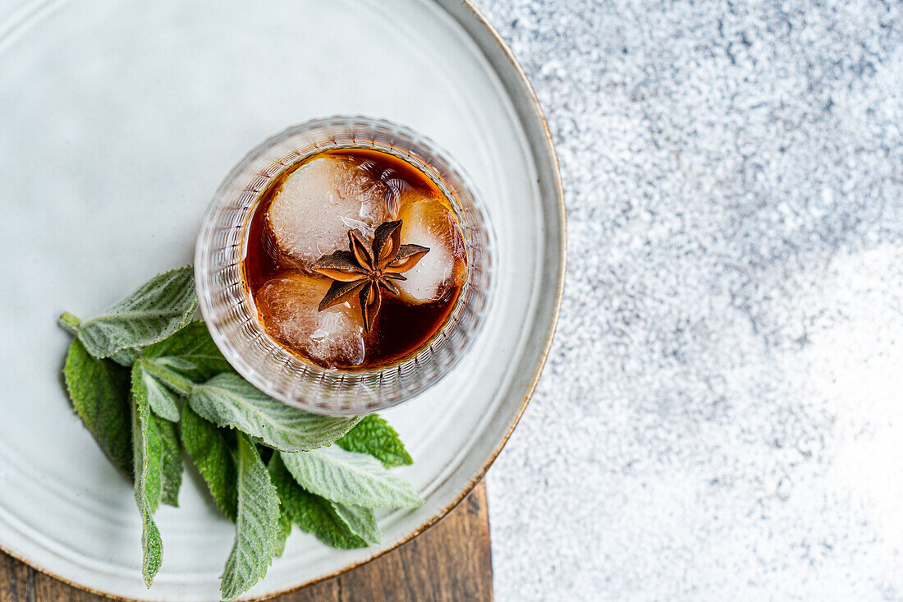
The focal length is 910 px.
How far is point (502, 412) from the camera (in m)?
0.299
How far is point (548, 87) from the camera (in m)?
0.388
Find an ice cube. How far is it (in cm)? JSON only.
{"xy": [324, 208], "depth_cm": 27.9}
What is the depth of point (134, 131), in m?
0.289
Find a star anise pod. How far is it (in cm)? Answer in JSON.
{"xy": [368, 268], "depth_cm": 27.7}
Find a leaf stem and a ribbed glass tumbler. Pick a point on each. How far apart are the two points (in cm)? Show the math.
Leaf stem: pixel (168, 377), depth ≈ 28.4 cm
Ribbed glass tumbler: pixel (240, 304), depth ≈ 28.1 cm
Gap across the image ≈ 3.3 cm
Depth gap = 28.4 - 28.1 = 0.3 cm
Straight-line distance = sqrt(gap across the image^2 + depth gap^2) = sqrt(3.3^2 + 0.3^2) = 3.3 cm
